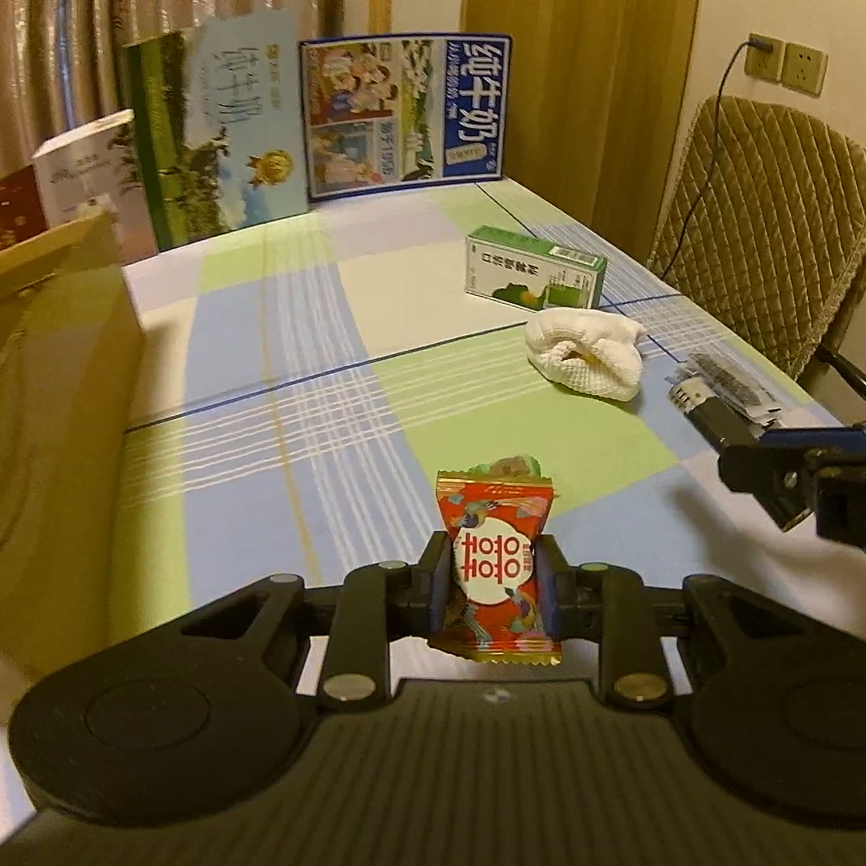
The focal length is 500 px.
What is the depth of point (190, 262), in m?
0.471
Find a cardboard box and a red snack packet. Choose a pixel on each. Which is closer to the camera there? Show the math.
Cardboard box: pixel (529, 272), depth: about 39.6 cm
Red snack packet: pixel (495, 517), depth: about 15.6 cm
Comparison: 15.6 < 39.6
Closer: red snack packet
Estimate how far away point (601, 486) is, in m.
0.288
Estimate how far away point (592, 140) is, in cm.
82.4
